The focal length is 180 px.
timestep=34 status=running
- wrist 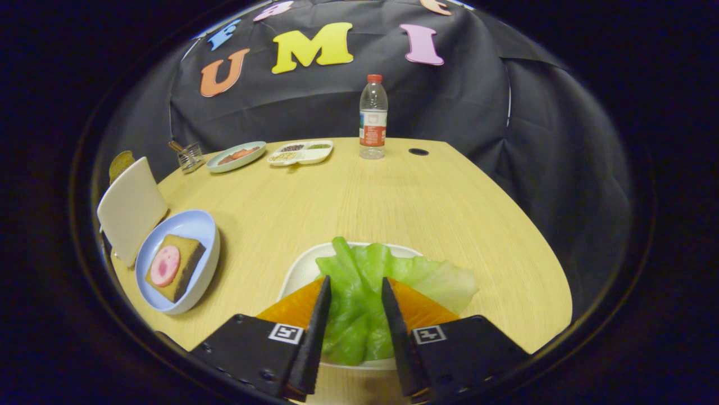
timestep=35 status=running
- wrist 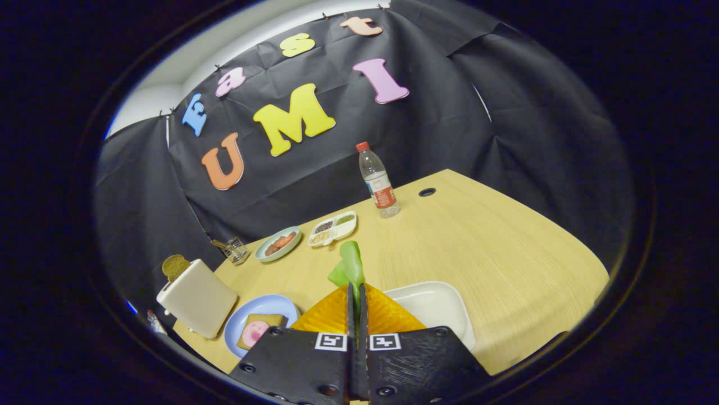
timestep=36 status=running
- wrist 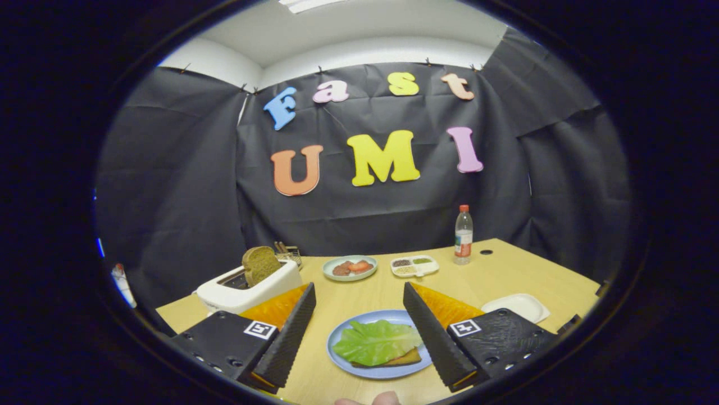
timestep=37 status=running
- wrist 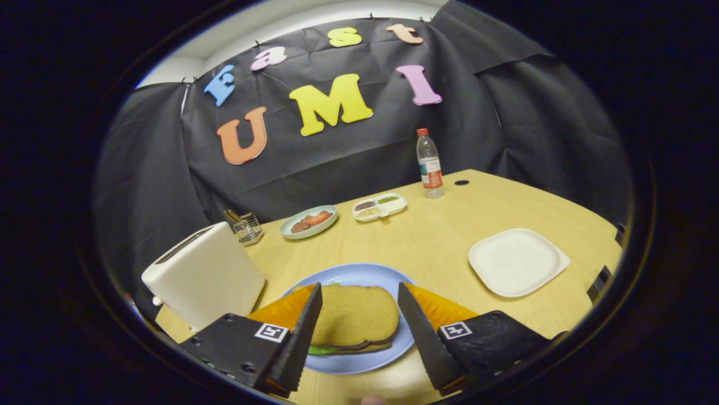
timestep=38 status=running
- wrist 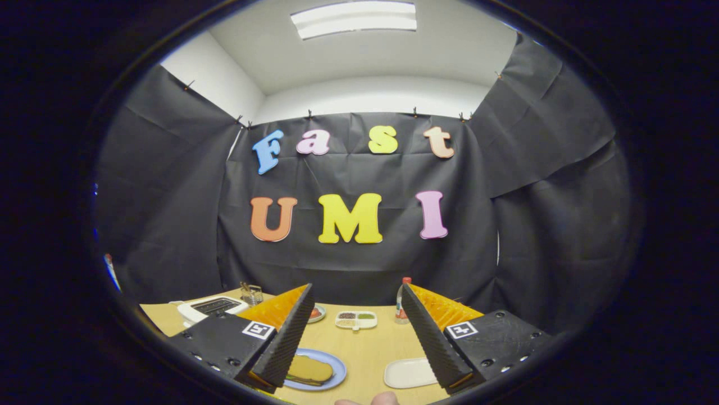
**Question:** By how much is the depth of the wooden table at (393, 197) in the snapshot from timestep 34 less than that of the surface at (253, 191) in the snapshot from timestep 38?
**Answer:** 30.2 in

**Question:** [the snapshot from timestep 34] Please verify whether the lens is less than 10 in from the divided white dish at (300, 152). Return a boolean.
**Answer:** false

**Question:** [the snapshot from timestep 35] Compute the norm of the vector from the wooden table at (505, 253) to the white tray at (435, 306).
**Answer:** 6.0 in

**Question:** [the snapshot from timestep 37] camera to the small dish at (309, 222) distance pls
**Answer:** 22.3 in

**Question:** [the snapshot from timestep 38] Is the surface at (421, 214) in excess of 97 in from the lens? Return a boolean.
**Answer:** false

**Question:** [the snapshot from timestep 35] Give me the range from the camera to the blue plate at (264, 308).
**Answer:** 10.6 in

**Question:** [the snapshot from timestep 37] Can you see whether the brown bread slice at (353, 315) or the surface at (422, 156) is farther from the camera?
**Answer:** the surface at (422, 156)

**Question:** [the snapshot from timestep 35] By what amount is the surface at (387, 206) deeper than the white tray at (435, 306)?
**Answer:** 12.0 in

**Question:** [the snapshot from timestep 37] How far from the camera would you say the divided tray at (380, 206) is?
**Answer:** 21.4 in

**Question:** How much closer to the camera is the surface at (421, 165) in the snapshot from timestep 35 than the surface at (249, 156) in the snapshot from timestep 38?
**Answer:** 11.9 in

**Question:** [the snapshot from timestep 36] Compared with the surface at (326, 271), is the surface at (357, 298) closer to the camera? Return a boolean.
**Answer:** true

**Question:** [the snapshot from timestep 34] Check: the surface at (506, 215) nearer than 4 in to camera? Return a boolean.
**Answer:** false

